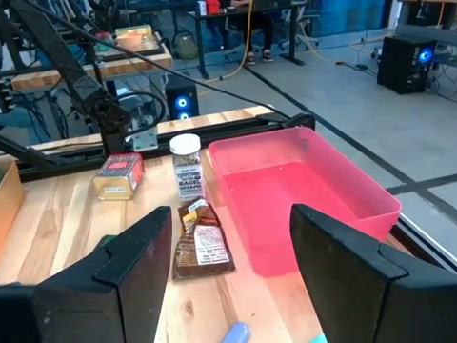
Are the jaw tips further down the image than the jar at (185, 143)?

yes

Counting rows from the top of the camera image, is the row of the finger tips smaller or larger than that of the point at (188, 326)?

smaller

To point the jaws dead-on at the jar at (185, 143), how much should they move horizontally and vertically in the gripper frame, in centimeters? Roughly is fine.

5 cm to the left, then 7 cm down

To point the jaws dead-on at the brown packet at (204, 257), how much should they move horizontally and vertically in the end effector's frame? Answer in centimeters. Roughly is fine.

2 cm to the left, then 19 cm down

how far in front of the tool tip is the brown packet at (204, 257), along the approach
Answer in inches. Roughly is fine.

approximately 10 in

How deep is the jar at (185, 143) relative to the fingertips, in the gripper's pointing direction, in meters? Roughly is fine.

approximately 0.37 m

